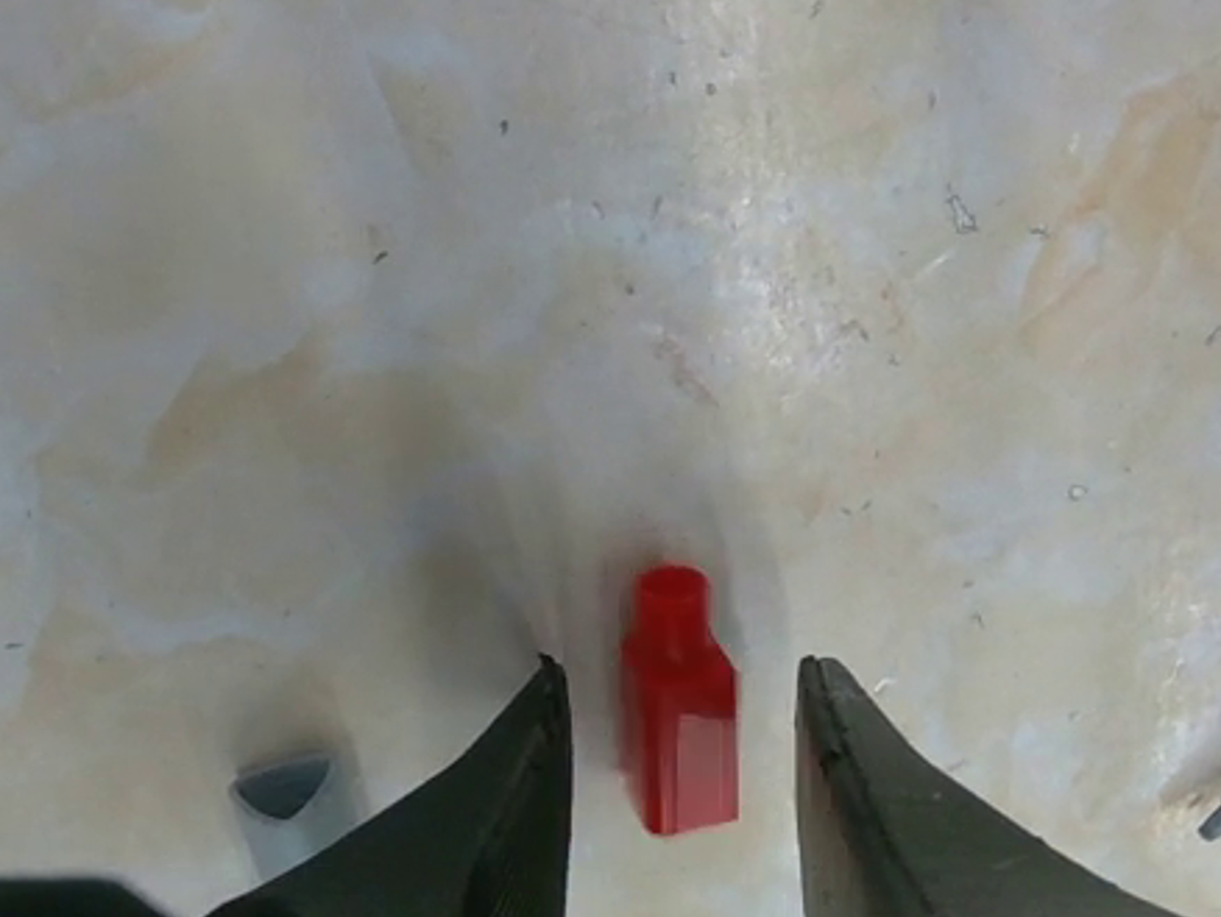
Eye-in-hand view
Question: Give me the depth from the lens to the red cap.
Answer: Approx. 15.0 cm

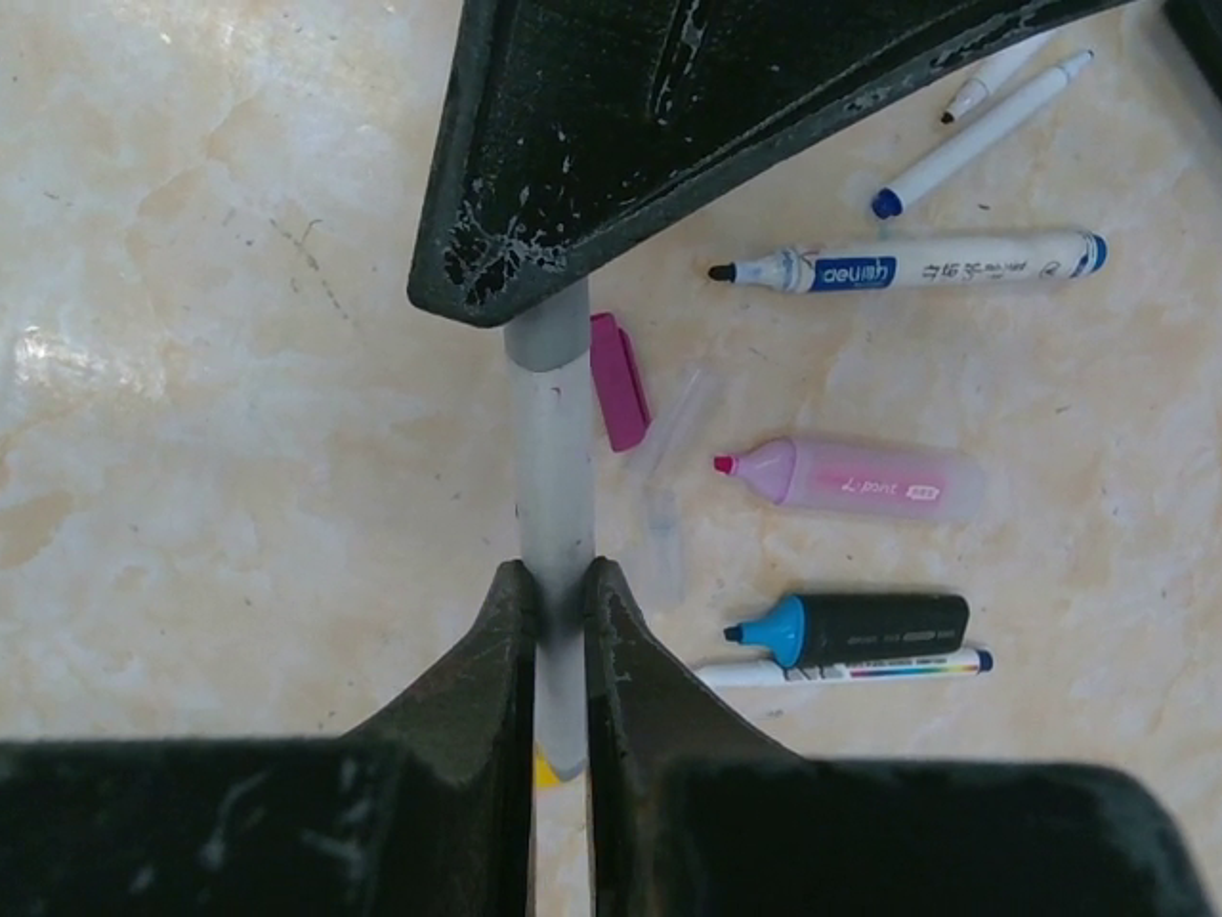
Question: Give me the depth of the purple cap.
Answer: Approx. 25.1 cm

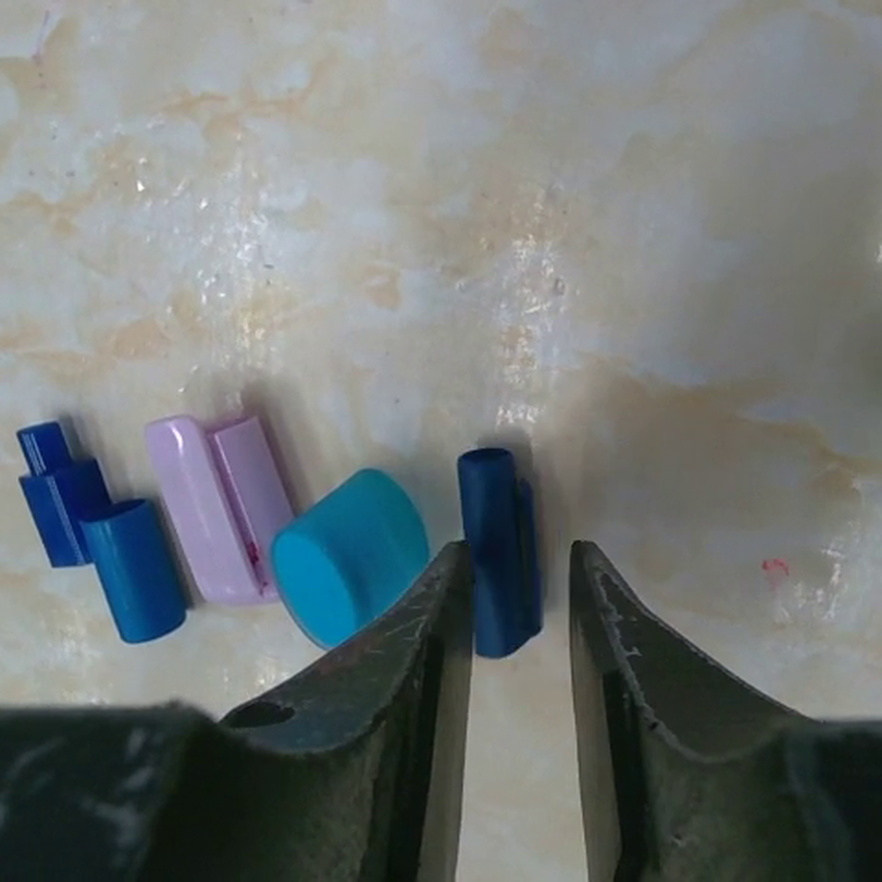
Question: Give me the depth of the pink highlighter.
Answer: Approx. 16.1 cm

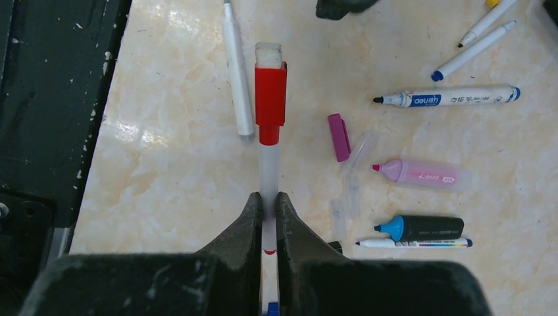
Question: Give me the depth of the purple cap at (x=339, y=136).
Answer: Approx. 24.8 cm

